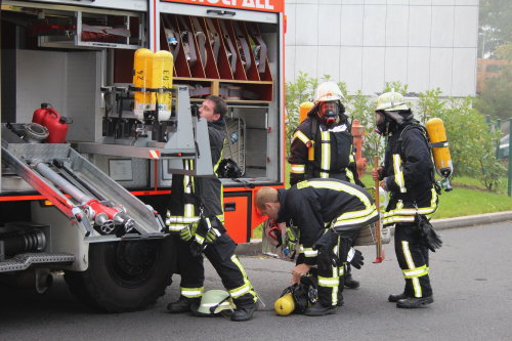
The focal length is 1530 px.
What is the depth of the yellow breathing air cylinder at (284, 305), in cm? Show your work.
Opposite edges: (285, 293), (285, 316)
Physical size ≈ 17.8 cm
Size in pixels = 316 − 293 = 23 px
Depth = focal length × physical size ÷ size in pixels = 1530 × 17.8 ÷ 23 = 1184.1 cm
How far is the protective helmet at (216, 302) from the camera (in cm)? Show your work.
Opposite edges: (193, 311), (233, 311)
Physical size ≈ 31.5 cm
Size in pixels = 233 − 193 = 40 px
Depth = focal length × physical size ÷ size in pixels = 1530 × 31.5 ÷ 40 = 1204.9 cm
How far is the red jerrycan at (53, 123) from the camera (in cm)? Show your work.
Opposite edges: (51, 107), (51, 143)
Physical size ≈ 28.8 cm
Size in pixels = 143 − 107 = 36 px
Depth = focal length × physical size ÷ size in pixels = 1530 × 28.8 ÷ 36 = 1224.0 cm
